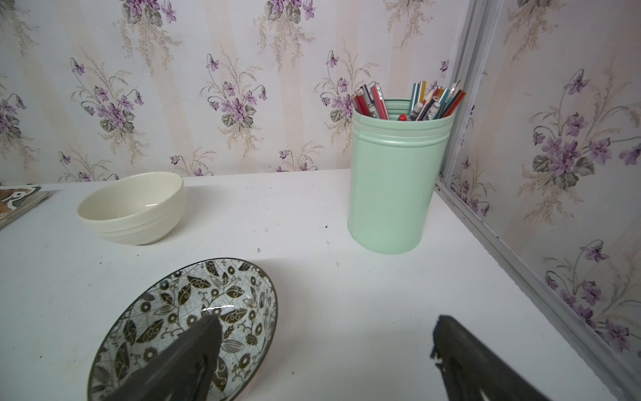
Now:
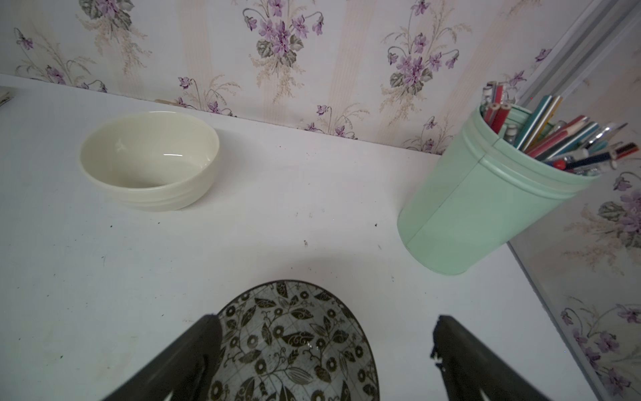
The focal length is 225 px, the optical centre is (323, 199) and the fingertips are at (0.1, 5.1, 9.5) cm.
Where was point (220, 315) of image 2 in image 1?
[153, 288]
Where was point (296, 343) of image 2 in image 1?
[232, 320]
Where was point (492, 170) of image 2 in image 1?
[372, 141]
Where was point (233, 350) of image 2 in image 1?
[172, 326]
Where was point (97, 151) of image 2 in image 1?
[92, 205]
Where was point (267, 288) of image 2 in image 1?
[198, 267]
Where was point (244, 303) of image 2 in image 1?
[177, 279]
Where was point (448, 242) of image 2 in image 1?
[376, 217]
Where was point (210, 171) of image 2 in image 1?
[173, 202]
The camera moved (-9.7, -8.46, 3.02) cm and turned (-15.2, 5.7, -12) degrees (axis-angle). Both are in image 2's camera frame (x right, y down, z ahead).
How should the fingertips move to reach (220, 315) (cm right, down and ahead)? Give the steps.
Match in image 1: (153, 288)
Lens distortion: small
With the camera's turn undone = (153, 288) rotated by (15.2, -5.7, 12) degrees = (115, 189)
Parallax in y = 189 − 315 = -126 px
Pixels from centre = 189 − 199 = -10 px
Depth = (focal length × move down − pixels from centre × move ahead) ÷ parallax = (225 × (-8.46) − (-10) × 3.02) ÷ (-126) = (-1903.5 − (-30.2)) ÷ (-126) = -1873.3 ÷ (-126) = 14.9 cm
Right of the camera ≈ -6.8 cm
Down from the camera ≈ 7.2 cm
Offset = (right, down, depth) − fingertips = (-6.8, 7.2, 14.9) − (0.1, 5.1, 9.5) = (-6.9, 2.1, 5.4) cm
Would closing now pinch that exact spot? no
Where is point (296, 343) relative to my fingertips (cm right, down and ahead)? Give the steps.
Match in image 1: (232, 320)
Lens distortion: small
With the camera's turn undone = (232, 320) rotated by (15.2, -5.7, 12) degrees = (198, 233)
Parallax in y = 233 − 343 = -110 px
Pixels from centre = 233 − 199 = 34 px
Depth = (focal length × move down − pixels from centre × move ahead) ÷ parallax = (225 × (-8.46) − 34 × 3.02) ÷ (-110) = (-1903.5 − 102.68) ÷ (-110) = -2006.18 ÷ (-110) = 18.2 cm
Right of the camera ≈ -2.1 cm
Down from the camera ≈ 10.9 cm
Offset = (right, down, depth) − fingertips = (-2.1, 10.9, 18.2) − (0.1, 5.1, 9.5) = (-2.2, 5.8, 8.7) cm
Would closing now pinch that exact spot? no
